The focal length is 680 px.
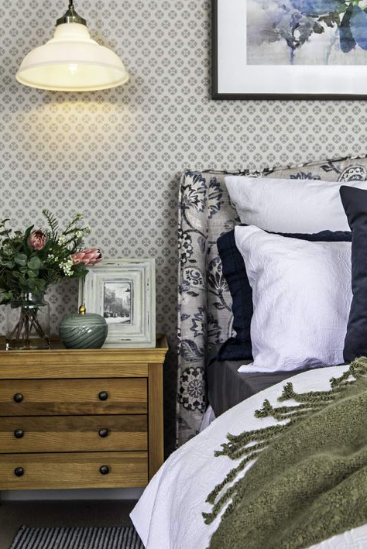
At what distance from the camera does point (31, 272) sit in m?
2.19

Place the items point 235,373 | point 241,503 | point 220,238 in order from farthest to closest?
point 220,238, point 235,373, point 241,503

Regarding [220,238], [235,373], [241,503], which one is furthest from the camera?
[220,238]

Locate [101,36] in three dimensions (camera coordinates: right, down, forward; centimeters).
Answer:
(-31, -91, 254)

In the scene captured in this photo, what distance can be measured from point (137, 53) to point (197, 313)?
40.0 inches

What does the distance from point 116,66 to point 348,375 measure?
1.41 metres

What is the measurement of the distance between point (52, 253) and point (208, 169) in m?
0.68

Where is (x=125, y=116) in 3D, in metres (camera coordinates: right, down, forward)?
(-0.22, -0.60, 2.57)

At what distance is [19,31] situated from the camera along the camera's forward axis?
255 centimetres

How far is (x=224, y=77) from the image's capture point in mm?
2542

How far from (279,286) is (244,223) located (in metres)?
0.51

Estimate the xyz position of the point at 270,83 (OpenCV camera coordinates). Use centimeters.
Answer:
(33, -73, 255)

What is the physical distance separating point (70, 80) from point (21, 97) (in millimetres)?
263

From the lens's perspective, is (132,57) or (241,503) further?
(132,57)

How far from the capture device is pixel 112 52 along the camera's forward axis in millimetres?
2313

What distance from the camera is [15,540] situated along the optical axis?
2271 millimetres

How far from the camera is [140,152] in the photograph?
2581 millimetres

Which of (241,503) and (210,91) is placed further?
(210,91)

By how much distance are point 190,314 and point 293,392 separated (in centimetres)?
111

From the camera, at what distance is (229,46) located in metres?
2.54

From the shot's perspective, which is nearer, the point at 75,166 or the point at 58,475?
the point at 58,475

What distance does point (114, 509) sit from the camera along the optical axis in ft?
8.35

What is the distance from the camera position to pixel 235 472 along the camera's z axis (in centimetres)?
106
